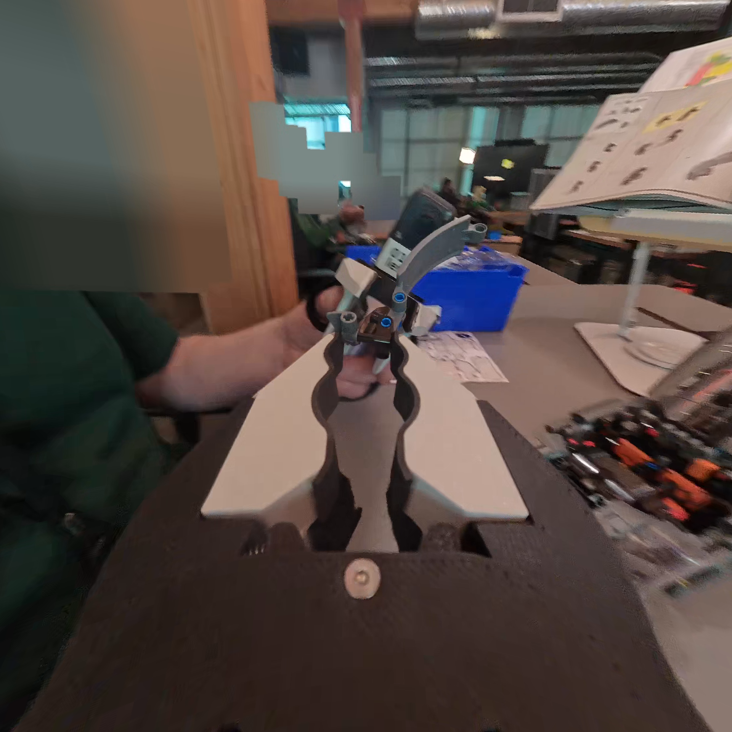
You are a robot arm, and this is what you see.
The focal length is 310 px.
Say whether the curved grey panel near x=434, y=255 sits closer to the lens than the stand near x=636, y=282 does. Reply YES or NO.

YES

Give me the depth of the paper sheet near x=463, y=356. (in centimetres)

It's about 44.0 centimetres away.

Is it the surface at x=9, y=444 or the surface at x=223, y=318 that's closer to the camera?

I'd say the surface at x=9, y=444.

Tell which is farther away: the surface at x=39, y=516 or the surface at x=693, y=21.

The surface at x=693, y=21 is further.

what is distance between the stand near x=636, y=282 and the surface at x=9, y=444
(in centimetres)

About 68.8 centimetres, straight-line.

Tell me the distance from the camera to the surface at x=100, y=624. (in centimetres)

Roughly 4.7 centimetres from the viewpoint.

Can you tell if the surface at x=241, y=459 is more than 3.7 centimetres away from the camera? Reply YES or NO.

YES

